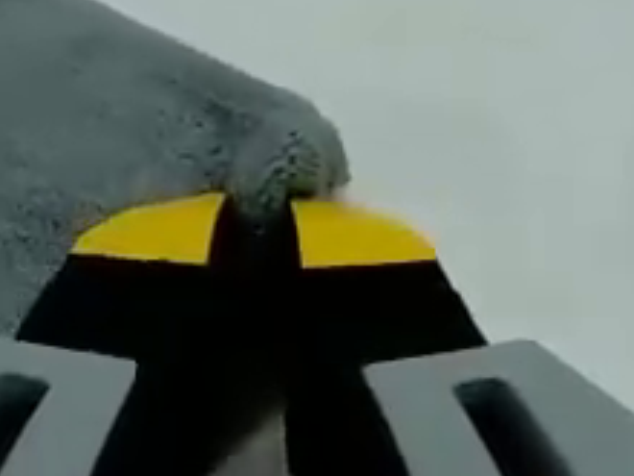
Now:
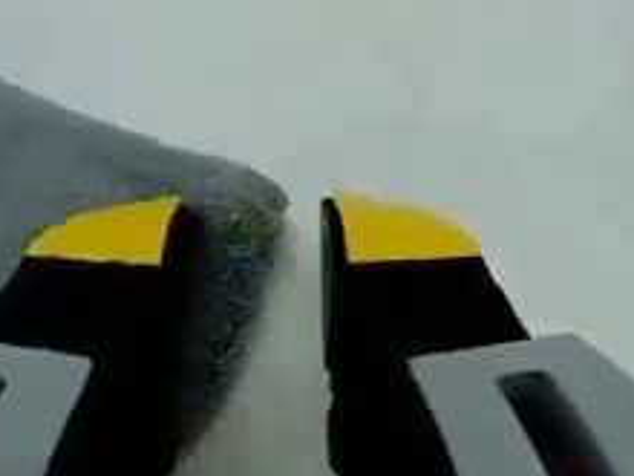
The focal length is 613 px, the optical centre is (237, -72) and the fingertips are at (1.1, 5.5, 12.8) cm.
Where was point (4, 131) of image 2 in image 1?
[66, 40]
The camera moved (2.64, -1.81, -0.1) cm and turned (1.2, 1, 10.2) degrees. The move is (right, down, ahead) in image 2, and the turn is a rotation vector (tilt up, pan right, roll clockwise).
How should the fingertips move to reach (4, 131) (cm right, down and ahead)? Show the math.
Same point in image 1: (66, 40)
Lens distortion: too large to triangulate
Depth by eye ≈ 17.5 cm
Right of the camera ≈ -7.3 cm
Down from the camera ≈ 6.4 cm
From the fingertips = (right, down, depth) - fingertips = (-7.3, 6.4, 17.5) - (1.1, 5.5, 12.8) = (-8.4, 0.9, 4.7) cm
Is that point where the fingertips would close? no
